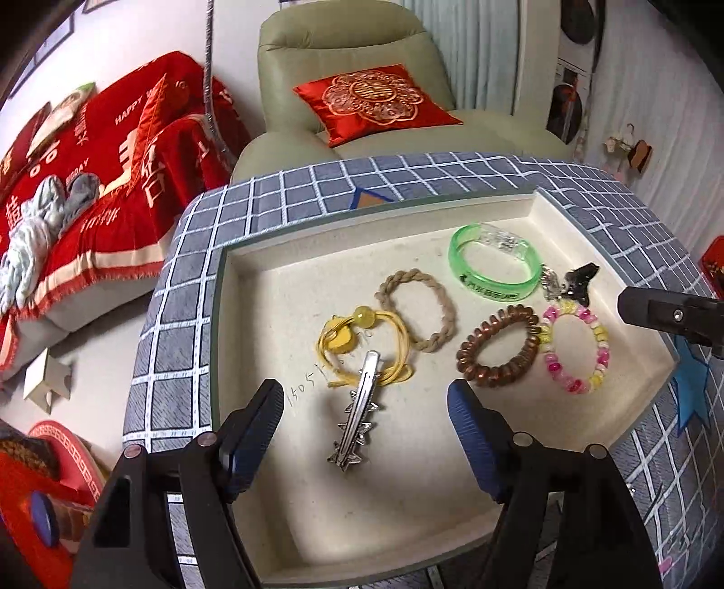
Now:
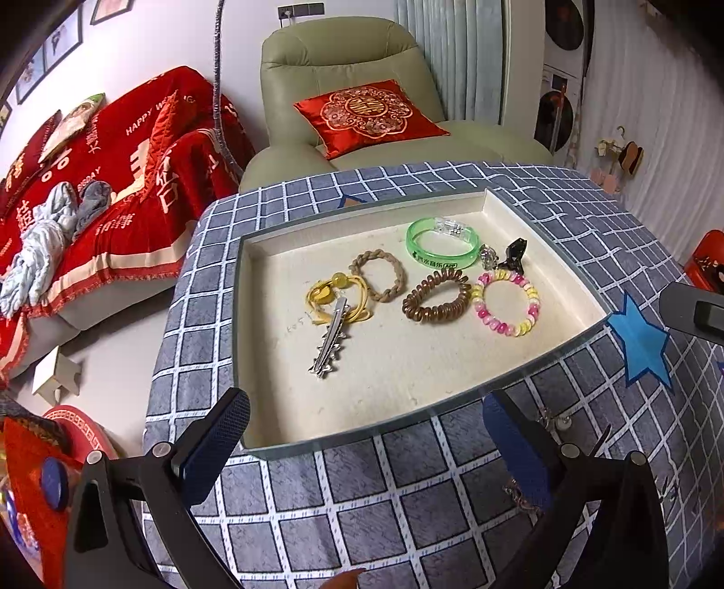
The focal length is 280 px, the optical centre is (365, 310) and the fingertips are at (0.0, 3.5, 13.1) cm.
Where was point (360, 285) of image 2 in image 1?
[395, 326]
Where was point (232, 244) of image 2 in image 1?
[214, 253]
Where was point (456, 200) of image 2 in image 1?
[501, 202]
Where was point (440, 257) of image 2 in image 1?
[497, 284]
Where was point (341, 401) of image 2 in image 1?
[377, 503]
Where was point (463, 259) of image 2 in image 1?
[525, 288]
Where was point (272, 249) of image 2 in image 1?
[267, 262]
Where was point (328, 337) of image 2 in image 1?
[354, 411]
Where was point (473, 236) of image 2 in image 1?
[530, 252]
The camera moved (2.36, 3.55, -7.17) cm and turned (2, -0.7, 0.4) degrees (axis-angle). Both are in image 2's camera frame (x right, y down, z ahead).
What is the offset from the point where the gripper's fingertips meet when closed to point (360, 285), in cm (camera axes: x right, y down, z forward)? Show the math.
Match in image 1: (395, 326)
Lens distortion: small
With the camera's turn undone = (395, 326) rotated by (-2, 0.7, -0.4) degrees = (399, 336)
Disparity in y = 336 − 285 = 51 px
Pixels from centre = 336 − 310 = 26 px
Depth = (focal length × move down − pixels from centre × move ahead) / disparity = (280 × 3.55 − 26 × (-7.17)) / 51 = (994 − (-186.42)) / 51 = 1180.42 / 51 = 23.1 cm
Right of the camera = (x − centre x) × depth / focal length = (360 − 365) × 23.1 / 280 = -0.4 cm
Down from the camera = (y − centre y) × depth / focal length = (285 − 310) × 23.1 / 280 = -2.1 cm
From the fingertips = (right, down, depth) − fingertips = (-0.4, -2.1, 23.1) − (0.0, 3.5, 13.1) = (-0.4, -5.6, 10.0) cm
Between the fingers? no
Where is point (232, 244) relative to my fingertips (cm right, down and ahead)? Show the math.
Match in image 1: (214, 253)
Lens distortion: too large to triangulate
Estimated depth ≈ 30.7 cm
Right of the camera ≈ -16.2 cm
Down from the camera ≈ -8.0 cm
From the fingertips = (right, down, depth) − fingertips = (-16.2, -8.0, 30.7) − (0.0, 3.5, 13.1) = (-16.2, -11.5, 17.6) cm
Between the fingers? no
